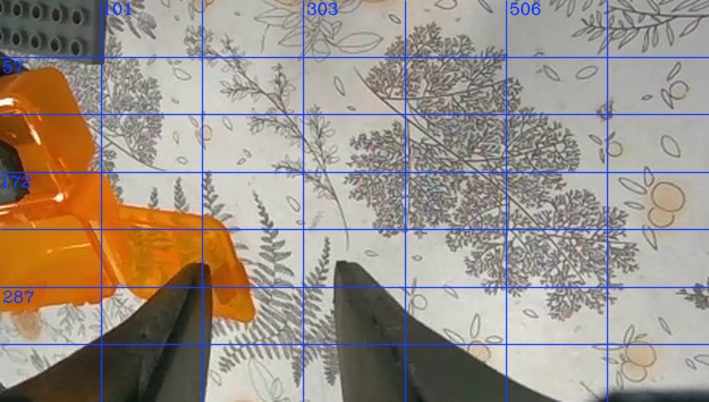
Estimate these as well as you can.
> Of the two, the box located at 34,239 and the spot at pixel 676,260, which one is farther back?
the spot at pixel 676,260
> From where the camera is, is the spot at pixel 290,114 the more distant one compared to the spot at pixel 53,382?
yes
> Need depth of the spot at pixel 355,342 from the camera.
12.1 cm
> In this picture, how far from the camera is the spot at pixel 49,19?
35.8 cm
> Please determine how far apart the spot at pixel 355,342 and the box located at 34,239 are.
8.5 cm
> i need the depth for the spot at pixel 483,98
27.7 cm
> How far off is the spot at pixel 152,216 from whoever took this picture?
16.2 cm
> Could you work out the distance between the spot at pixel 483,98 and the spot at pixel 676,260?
9.1 cm
